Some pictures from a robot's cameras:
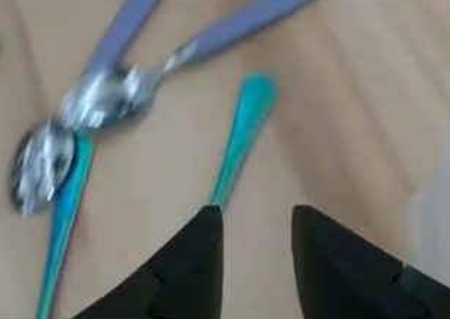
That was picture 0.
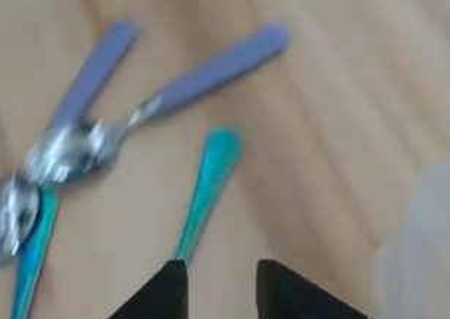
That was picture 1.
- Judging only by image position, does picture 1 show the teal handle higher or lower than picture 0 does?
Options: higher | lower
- lower
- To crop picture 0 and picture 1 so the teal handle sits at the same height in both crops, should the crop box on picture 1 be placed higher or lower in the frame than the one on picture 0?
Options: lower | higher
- lower
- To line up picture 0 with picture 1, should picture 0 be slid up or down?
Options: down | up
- down
